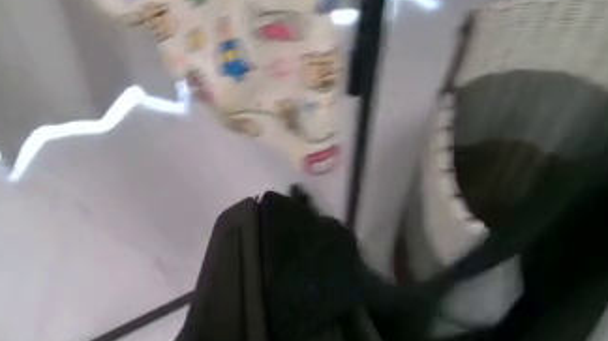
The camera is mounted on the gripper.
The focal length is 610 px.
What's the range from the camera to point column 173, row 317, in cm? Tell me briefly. Somewhere near 109.8 cm.
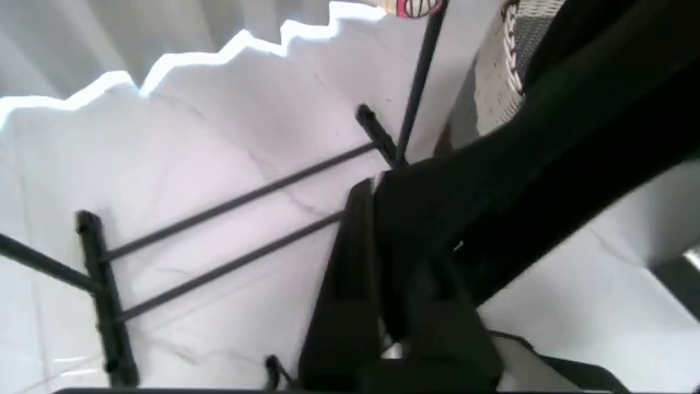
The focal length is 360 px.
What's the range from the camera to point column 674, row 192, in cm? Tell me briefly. Somewhere near 93.1 cm.
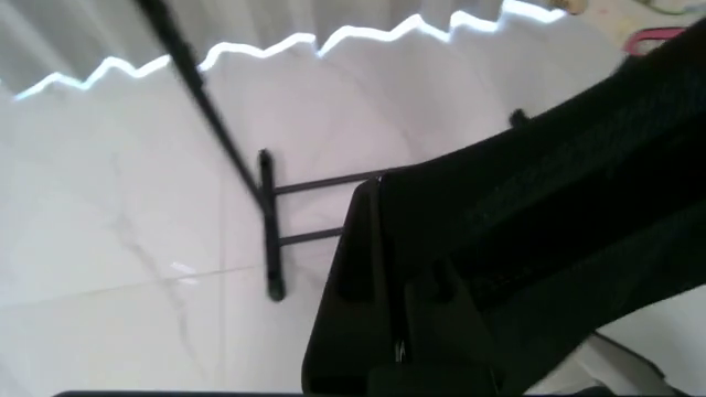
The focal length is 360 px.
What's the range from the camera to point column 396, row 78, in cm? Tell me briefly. Somewhere near 109.6 cm.
